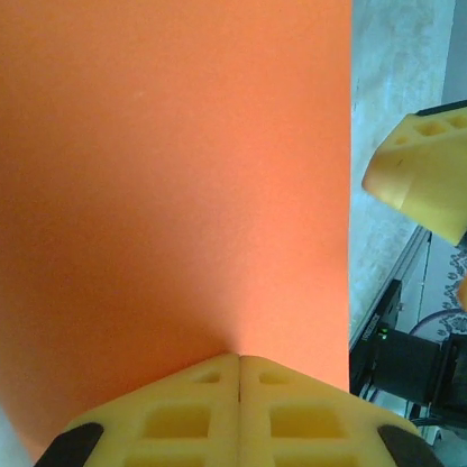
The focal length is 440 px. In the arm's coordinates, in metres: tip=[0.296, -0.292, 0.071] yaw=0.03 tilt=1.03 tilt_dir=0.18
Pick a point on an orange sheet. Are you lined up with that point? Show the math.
Orange sheet: pixel (94, 240)
Spot straight below the gripper: (65, 307)
Error right in the picture ≈ -0.017 m (as if seen from straight overhead; perspective puts the point's pixel right of the landing spot)
Error up in the picture ≈ 0.033 m
Picture right, in the arm's axes = (cos(yaw), sin(yaw)) = (cos(0.03), sin(0.03)) = (1.000, 0.030)
Picture up, in the arm's axes = (-sin(yaw), cos(yaw)) = (-0.030, 1.000)
Move = error right × picture right + error up × picture up = -0.017 × (1.000, 0.030) + 0.033 × (-0.030, 1.000) = (-0.018, 0.032) m
Target = tip + move = (0.296, -0.292) + (-0.018, 0.032) = (0.278, -0.260) m
Length of the move = √((-0.018)² + 0.032²) = 0.037 m
Lined up (within 0.02 m)? 0.037 ≥ 0.02, so no
